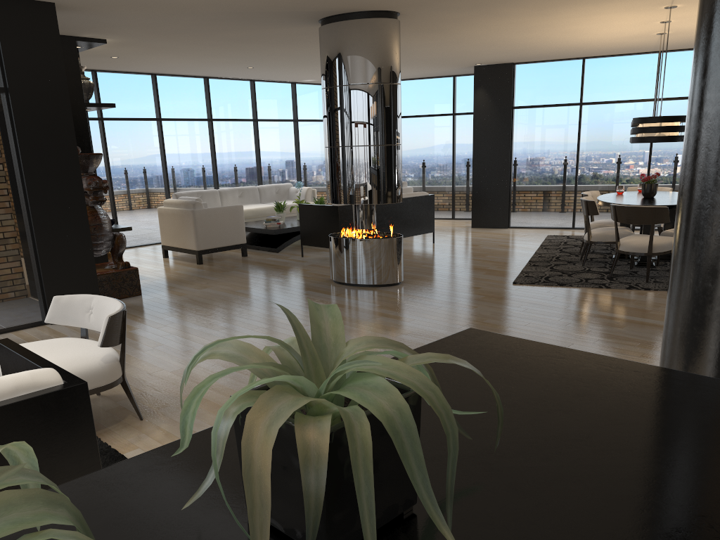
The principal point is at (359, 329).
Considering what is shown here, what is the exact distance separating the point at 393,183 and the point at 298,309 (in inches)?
67.9

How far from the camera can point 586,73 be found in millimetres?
9993

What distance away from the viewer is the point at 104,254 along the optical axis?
21.9 ft

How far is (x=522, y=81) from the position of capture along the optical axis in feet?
34.1

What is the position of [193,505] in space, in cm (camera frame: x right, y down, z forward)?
(-20, 21, 74)

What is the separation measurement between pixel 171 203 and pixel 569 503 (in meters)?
8.79

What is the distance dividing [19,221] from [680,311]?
538 centimetres

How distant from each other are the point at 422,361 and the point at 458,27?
733cm

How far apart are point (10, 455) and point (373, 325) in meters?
4.82

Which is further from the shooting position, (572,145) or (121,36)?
(572,145)

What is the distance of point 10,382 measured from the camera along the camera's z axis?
198cm

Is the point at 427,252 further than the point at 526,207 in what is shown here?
No

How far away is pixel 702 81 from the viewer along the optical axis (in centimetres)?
184

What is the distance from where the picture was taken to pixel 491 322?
5.30m

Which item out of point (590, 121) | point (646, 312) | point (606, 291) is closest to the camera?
point (646, 312)

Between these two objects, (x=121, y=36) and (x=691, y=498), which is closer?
(x=691, y=498)

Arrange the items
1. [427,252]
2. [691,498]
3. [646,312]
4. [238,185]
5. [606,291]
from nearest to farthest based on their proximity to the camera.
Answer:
[691,498], [646,312], [606,291], [427,252], [238,185]

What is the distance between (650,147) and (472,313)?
6.25 meters

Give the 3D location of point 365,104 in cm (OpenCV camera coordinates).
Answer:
(5, -227, 625)

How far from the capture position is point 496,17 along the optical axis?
6.52 metres

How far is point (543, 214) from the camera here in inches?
427

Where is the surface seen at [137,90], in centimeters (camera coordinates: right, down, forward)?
(-358, -384, 998)

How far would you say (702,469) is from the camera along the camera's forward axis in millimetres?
778
